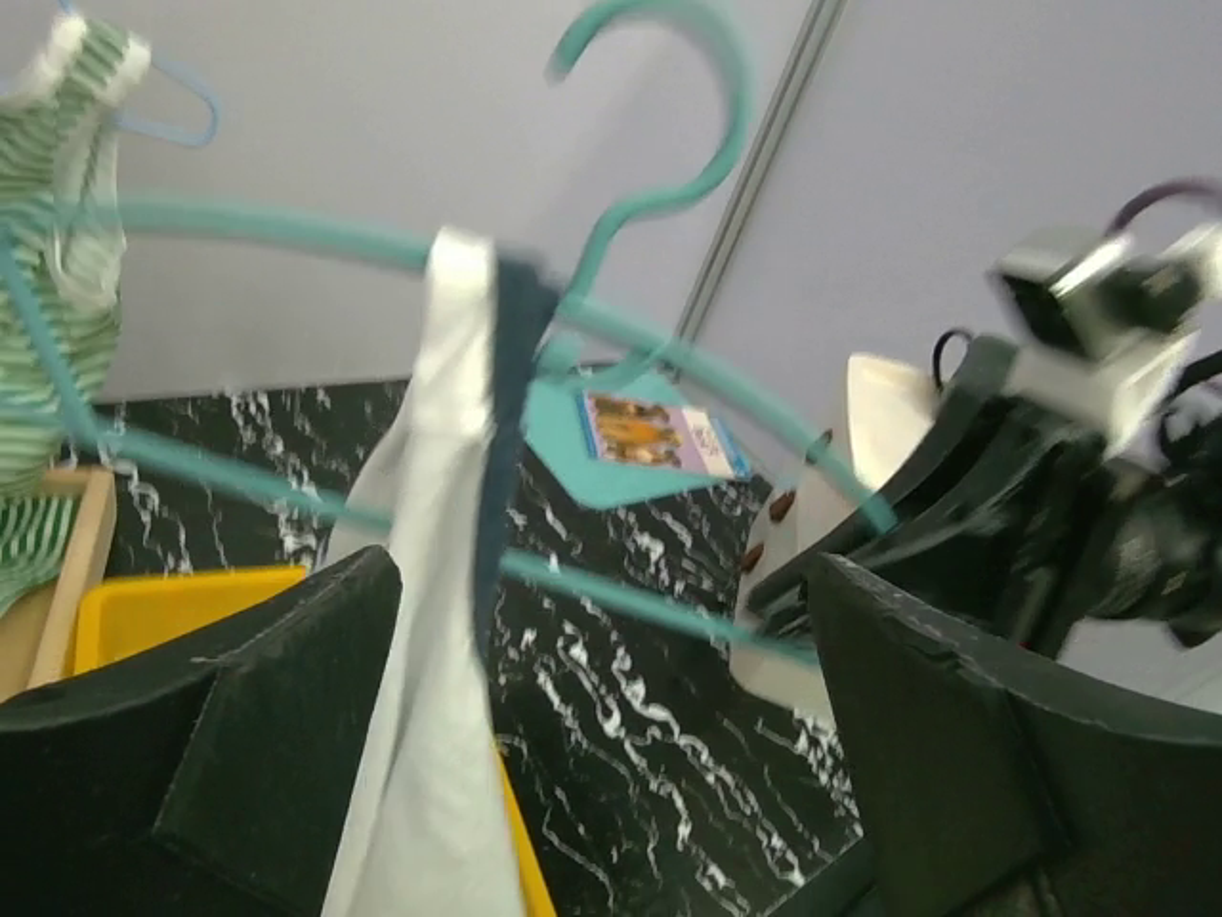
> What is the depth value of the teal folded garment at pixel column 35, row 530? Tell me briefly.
22.1in.
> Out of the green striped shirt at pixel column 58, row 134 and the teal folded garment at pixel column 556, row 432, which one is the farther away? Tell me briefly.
The teal folded garment, I'd say.
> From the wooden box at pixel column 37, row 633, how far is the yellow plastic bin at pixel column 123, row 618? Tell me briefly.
They're about 2.5in apart.
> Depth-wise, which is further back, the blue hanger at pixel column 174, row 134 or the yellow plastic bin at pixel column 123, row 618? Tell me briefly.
The blue hanger lies farther out.
